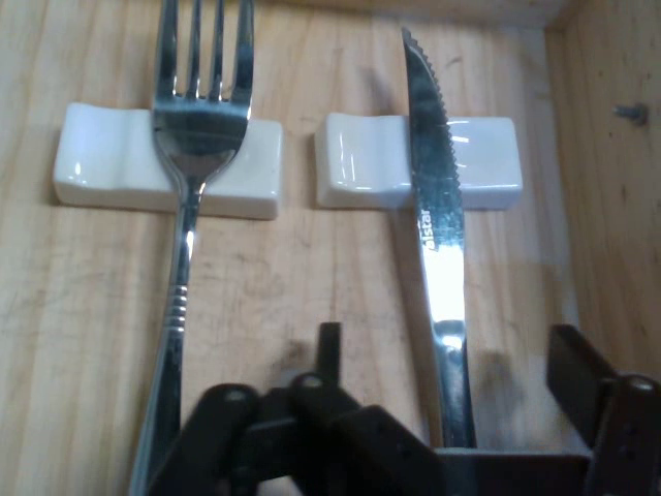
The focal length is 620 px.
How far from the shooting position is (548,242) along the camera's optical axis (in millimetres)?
237

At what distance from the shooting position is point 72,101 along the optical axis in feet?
0.76

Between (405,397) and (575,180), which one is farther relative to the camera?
(575,180)

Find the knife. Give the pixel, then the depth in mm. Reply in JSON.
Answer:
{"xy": [438, 258], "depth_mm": 218}

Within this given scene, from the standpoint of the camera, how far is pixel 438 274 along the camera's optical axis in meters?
0.22

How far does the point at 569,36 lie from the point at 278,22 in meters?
0.12

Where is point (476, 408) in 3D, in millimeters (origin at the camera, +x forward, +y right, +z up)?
(212, 49, -55)

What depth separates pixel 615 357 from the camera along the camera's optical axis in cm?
21.7

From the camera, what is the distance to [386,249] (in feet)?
0.74

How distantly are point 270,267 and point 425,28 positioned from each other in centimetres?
12.4

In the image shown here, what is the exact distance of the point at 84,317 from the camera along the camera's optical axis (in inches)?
8.03

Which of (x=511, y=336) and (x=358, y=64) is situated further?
(x=358, y=64)

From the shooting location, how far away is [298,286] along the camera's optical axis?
21.7 centimetres

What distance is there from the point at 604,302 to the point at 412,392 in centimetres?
7.7

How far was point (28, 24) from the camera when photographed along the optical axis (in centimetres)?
23.9

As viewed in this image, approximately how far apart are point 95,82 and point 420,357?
156mm

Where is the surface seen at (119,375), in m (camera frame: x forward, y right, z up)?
(0.199, -0.067, -0.041)
